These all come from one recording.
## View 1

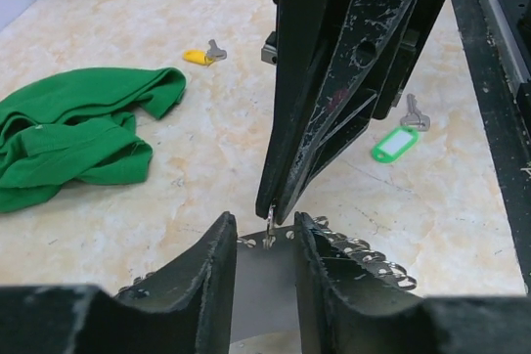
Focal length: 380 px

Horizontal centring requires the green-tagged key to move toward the left.
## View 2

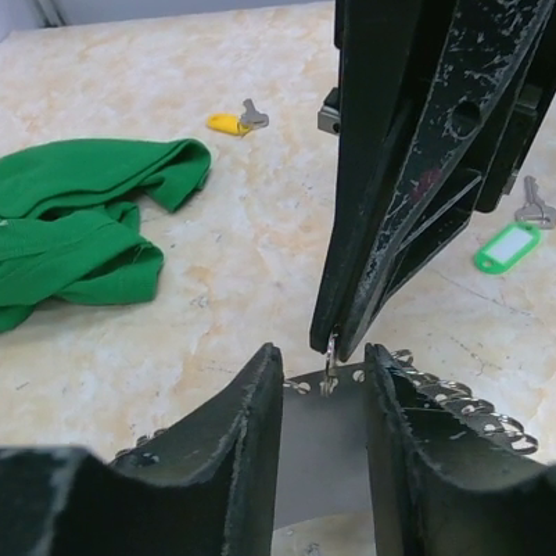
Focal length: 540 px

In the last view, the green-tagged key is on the right.
